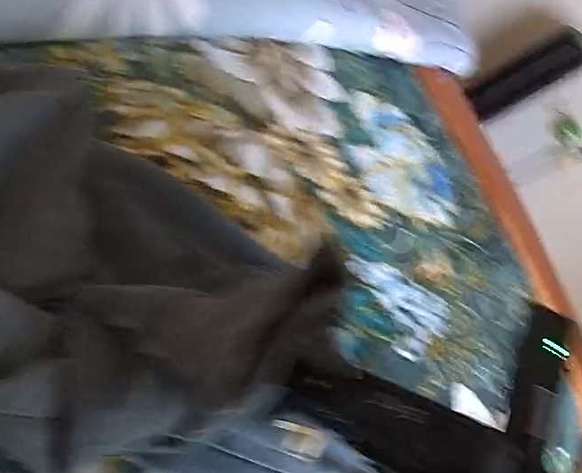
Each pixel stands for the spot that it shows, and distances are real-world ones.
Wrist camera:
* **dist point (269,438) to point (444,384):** 11.8 in
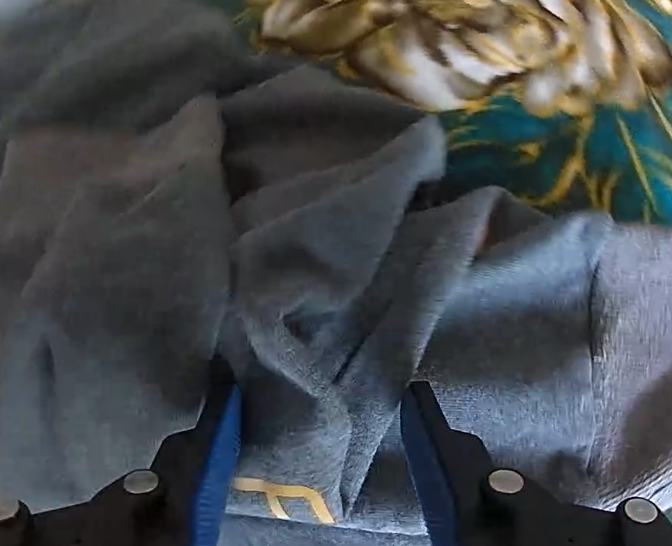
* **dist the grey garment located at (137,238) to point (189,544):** 3.0 in
